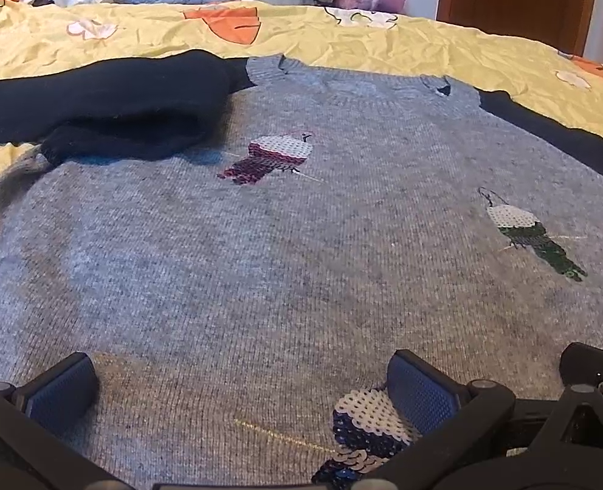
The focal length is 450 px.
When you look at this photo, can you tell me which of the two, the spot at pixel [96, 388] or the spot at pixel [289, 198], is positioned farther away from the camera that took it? spot at pixel [289, 198]
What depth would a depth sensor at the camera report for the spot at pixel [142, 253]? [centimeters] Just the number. 17.5
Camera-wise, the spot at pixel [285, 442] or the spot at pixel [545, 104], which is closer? spot at pixel [285, 442]
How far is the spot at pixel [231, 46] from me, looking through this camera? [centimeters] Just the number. 41.6
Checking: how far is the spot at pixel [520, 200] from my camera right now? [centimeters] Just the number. 24.0
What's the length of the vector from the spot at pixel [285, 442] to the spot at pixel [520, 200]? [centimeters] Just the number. 19.3
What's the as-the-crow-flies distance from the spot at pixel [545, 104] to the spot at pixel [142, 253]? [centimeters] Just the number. 40.1
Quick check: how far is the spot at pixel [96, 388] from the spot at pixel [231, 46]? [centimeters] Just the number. 37.7
